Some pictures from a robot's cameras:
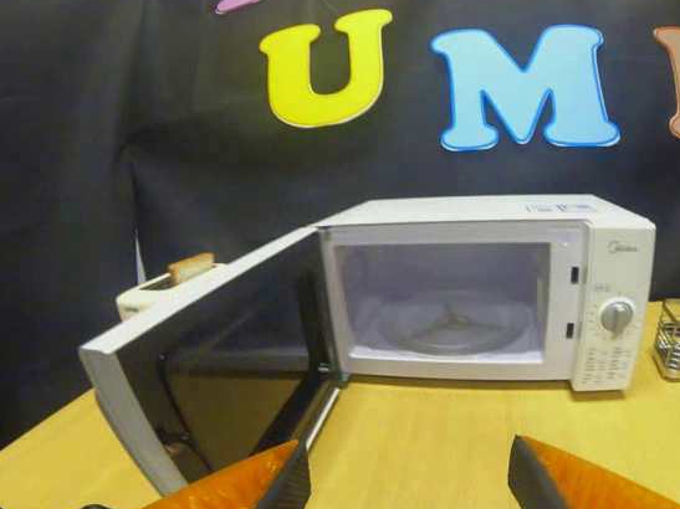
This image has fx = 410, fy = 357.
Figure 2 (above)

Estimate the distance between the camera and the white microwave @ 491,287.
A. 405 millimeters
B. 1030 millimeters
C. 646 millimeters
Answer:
C.
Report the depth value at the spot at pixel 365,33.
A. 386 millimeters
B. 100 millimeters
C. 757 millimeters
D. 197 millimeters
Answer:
C.
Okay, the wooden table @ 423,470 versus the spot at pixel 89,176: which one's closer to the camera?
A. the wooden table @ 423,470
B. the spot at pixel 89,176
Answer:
A.
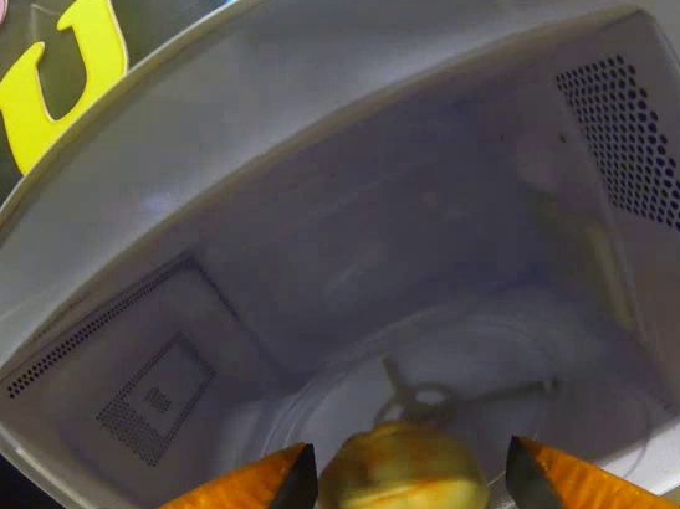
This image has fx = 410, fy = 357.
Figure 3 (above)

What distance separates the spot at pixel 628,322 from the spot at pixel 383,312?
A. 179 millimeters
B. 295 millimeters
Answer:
A.
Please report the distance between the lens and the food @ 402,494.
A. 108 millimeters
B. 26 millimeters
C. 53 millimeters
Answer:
A.
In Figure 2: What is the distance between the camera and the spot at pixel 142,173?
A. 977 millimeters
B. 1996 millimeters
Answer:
A.
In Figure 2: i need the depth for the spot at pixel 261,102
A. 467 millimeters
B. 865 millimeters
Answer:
B.
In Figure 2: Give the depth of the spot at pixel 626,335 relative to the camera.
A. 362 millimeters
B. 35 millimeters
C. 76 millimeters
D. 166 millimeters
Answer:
A.
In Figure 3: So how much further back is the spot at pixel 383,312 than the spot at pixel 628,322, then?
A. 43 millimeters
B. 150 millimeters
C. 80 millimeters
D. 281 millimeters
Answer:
B.
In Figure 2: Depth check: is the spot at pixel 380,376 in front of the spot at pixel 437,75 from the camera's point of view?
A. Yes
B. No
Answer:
A.
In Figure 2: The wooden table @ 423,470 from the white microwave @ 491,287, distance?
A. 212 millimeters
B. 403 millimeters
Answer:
B.
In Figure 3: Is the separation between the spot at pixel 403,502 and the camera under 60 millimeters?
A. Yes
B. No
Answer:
B.
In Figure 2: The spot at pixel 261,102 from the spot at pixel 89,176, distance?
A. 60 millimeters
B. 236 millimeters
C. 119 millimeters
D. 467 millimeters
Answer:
D.
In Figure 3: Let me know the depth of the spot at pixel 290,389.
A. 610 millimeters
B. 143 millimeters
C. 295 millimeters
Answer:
C.
